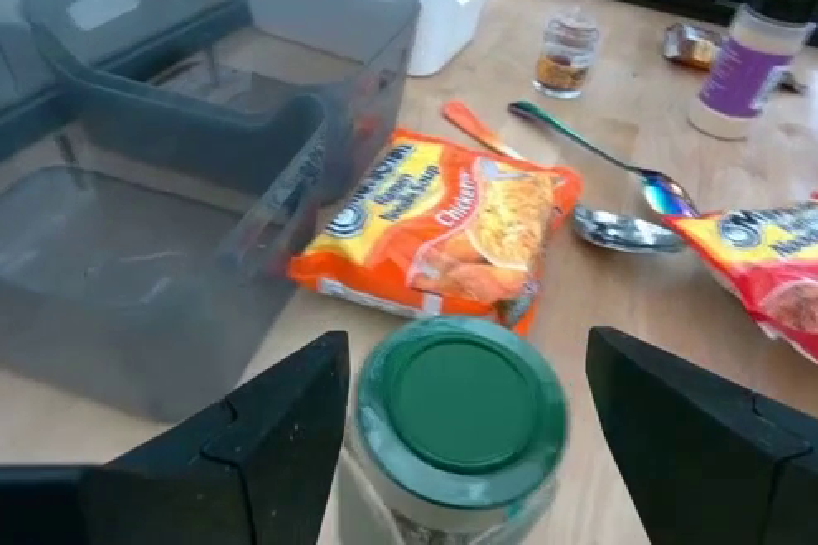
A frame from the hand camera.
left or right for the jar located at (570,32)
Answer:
Right
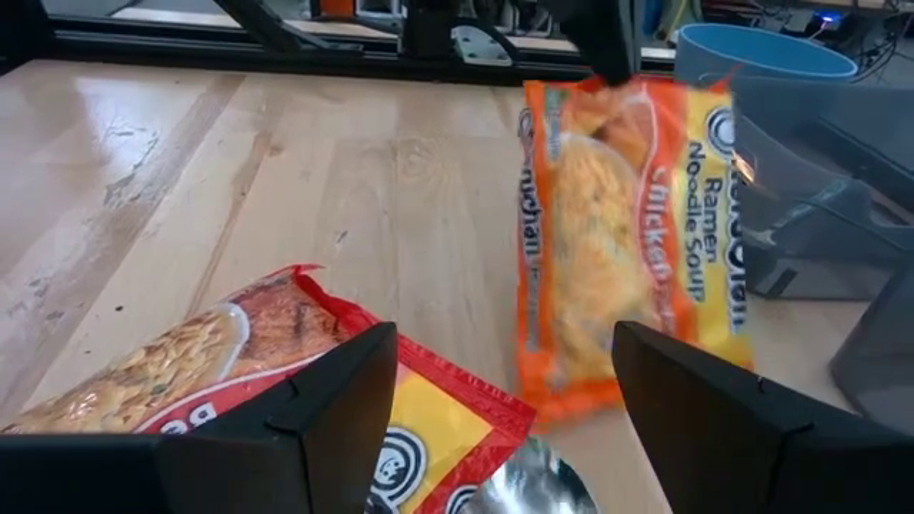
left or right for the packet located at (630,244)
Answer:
Right
